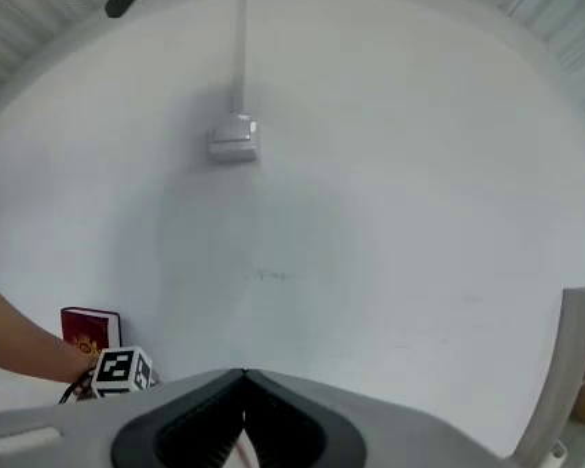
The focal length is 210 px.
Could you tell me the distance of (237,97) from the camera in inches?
15.85

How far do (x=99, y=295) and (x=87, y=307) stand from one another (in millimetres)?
55

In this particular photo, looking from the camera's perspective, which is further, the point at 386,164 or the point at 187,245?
the point at 386,164

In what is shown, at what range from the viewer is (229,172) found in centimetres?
37.9

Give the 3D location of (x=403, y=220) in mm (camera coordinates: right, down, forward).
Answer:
(213, -29, 392)

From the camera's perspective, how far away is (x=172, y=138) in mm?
380

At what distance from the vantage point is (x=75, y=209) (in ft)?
1.103

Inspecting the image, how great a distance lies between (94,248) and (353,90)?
2.183 feet

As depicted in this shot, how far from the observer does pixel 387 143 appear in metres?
0.412

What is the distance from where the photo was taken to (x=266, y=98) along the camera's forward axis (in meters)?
0.407

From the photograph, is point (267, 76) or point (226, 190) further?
point (267, 76)

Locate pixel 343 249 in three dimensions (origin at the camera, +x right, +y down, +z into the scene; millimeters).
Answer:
(91, 27, 375)

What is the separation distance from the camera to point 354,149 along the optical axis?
0.404m

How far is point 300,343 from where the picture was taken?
344 millimetres

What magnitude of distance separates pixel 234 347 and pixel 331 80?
1.926ft

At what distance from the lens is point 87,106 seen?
1.236ft

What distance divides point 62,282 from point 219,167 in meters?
0.479

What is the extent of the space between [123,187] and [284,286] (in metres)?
0.397

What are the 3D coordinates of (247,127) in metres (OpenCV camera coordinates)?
(-0.073, -0.189, 0.347)

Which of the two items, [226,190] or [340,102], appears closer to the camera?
[226,190]

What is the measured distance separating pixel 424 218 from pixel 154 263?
1.752 feet
